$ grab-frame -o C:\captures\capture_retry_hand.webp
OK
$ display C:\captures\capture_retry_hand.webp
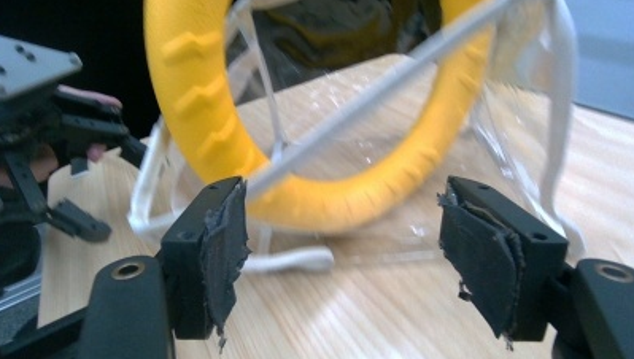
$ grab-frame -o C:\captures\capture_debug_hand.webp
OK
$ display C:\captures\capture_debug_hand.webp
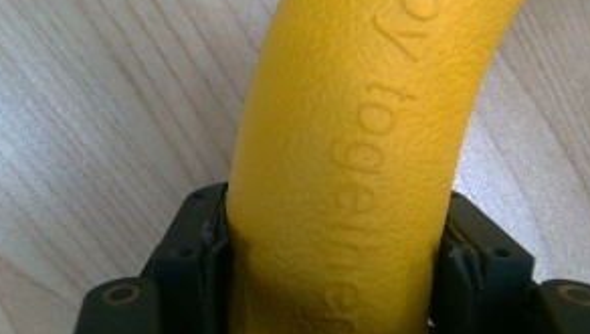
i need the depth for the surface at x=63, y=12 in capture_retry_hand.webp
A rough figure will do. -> 85 centimetres
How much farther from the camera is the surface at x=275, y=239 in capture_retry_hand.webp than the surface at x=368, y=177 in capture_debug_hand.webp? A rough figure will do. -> 24 centimetres
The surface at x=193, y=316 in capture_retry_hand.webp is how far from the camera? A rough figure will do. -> 7 centimetres
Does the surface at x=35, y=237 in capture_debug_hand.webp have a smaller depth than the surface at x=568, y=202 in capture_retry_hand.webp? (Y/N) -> Y
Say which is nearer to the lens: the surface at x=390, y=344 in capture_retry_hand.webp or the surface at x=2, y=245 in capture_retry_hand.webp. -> the surface at x=390, y=344 in capture_retry_hand.webp
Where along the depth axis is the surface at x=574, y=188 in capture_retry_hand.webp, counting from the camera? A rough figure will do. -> 32 centimetres
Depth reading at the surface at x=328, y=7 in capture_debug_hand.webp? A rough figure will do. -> 6 centimetres
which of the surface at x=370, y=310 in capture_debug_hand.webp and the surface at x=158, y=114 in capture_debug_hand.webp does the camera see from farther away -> the surface at x=158, y=114 in capture_debug_hand.webp
